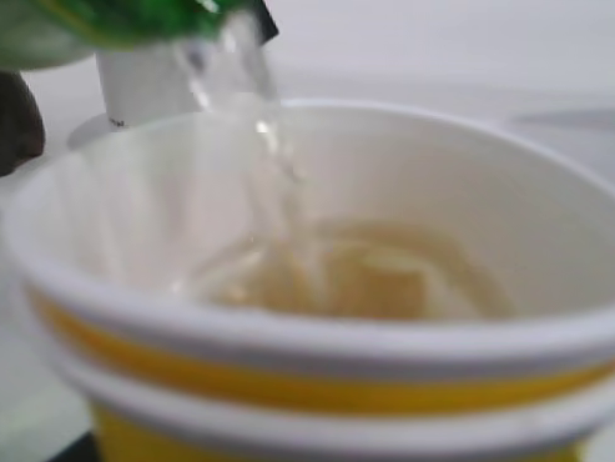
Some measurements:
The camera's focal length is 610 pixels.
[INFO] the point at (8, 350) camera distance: 0.238m
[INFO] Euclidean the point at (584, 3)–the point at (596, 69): 0.159m
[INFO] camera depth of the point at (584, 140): 0.349m
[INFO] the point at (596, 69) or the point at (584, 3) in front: the point at (596, 69)
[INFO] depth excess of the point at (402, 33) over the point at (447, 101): 0.119m
